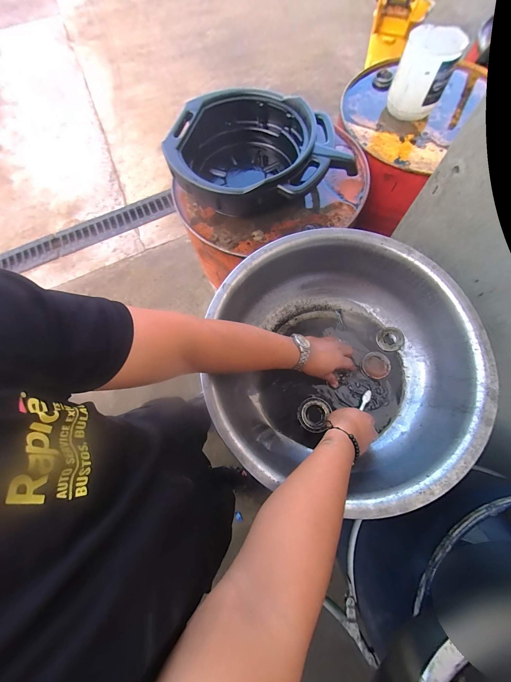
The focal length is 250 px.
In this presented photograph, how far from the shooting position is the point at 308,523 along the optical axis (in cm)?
27.8

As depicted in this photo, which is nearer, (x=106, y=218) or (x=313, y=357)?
(x=313, y=357)

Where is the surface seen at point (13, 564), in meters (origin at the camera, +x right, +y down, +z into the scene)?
(-0.132, 0.121, 0.138)

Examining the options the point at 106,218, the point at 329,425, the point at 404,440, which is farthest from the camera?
the point at 106,218

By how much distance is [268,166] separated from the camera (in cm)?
79.8

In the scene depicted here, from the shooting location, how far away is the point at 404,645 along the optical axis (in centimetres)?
34.6

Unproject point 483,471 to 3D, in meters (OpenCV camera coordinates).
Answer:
(0.610, 0.348, 0.678)

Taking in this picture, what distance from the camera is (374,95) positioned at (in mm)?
826

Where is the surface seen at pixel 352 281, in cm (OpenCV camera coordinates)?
(22.6, -13.9, 58.8)

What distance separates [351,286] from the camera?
597 millimetres

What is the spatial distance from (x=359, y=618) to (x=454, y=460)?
1.934 ft

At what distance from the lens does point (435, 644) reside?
0.298 meters

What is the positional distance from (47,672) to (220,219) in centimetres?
74.7

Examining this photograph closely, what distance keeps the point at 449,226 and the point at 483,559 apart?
0.735 m

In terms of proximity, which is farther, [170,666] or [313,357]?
[313,357]

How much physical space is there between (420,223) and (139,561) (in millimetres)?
854

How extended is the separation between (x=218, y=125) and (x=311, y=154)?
285mm

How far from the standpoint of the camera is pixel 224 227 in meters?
0.692

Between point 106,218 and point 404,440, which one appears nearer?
point 404,440

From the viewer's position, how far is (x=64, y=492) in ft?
0.586

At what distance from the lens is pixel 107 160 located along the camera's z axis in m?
2.043

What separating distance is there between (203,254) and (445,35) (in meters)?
0.867

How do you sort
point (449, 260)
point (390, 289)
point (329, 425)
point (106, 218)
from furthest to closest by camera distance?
point (106, 218)
point (449, 260)
point (390, 289)
point (329, 425)
